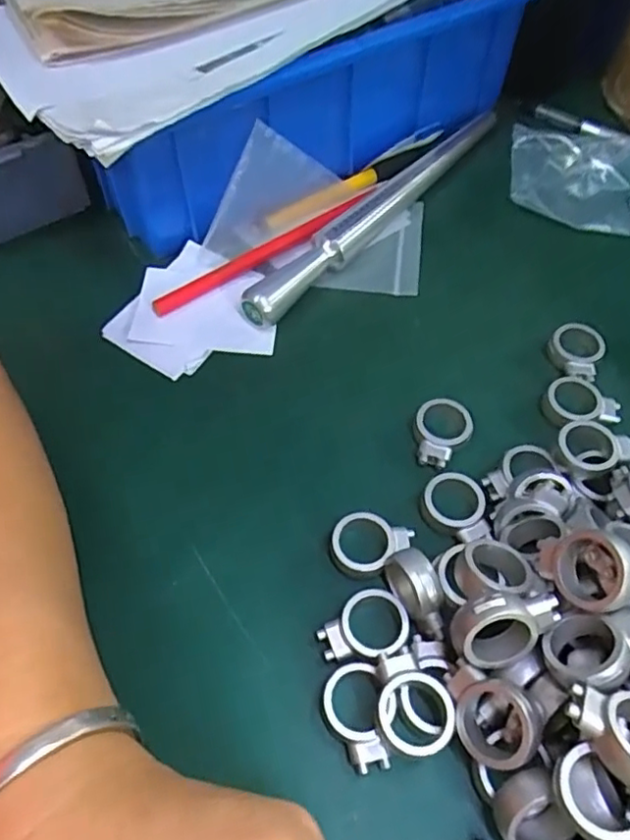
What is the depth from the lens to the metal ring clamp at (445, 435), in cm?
28.0
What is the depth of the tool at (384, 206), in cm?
35.9
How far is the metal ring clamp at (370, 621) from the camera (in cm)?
23.0
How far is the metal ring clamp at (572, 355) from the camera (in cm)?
30.5
